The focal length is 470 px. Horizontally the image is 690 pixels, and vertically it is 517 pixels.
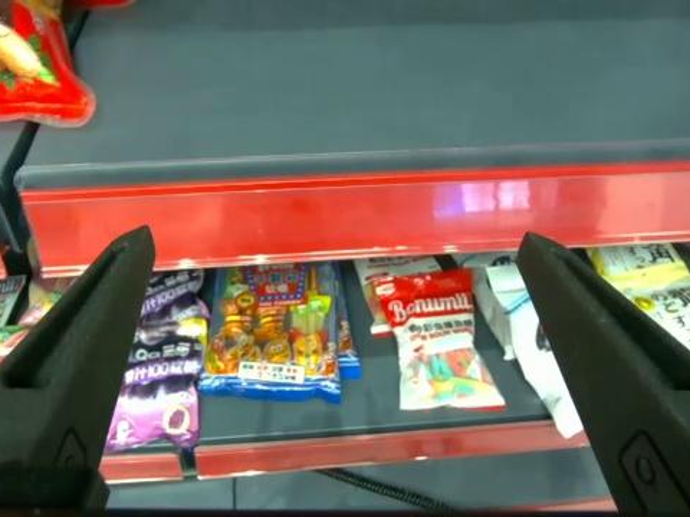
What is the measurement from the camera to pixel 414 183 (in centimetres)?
21.5

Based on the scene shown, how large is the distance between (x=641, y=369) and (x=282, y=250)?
0.528 ft

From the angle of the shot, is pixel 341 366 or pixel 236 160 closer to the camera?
pixel 236 160

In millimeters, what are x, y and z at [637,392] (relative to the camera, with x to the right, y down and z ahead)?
(51, 23, 85)

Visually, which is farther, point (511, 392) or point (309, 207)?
point (511, 392)

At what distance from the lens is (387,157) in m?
0.22

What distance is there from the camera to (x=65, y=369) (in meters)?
0.08

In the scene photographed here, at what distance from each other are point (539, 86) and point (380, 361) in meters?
0.22

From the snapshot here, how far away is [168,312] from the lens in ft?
1.29

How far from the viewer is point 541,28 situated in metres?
0.30

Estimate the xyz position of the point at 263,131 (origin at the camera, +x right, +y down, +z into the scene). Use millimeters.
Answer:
(-40, -62, 226)

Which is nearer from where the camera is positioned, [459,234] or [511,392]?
[459,234]

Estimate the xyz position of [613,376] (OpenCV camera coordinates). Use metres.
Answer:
(0.050, 0.022, 0.093)

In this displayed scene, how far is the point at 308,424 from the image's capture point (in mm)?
335

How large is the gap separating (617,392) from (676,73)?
0.26 metres

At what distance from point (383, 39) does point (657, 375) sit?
252 millimetres

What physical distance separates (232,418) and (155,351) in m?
0.09

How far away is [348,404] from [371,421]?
0.02 m

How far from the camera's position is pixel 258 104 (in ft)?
0.79

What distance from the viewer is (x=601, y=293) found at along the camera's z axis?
4.14 inches

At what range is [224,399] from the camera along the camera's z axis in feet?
1.12
